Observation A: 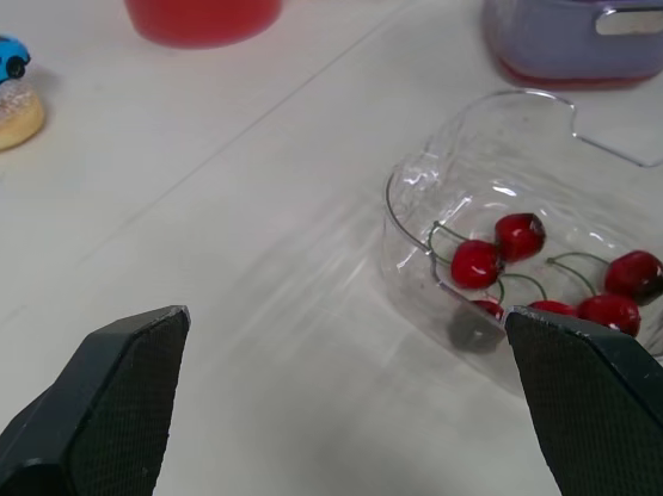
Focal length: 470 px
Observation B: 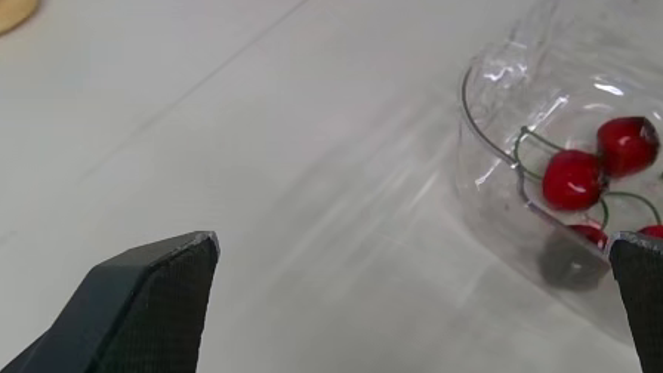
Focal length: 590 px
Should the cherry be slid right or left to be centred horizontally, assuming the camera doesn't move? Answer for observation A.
Left.
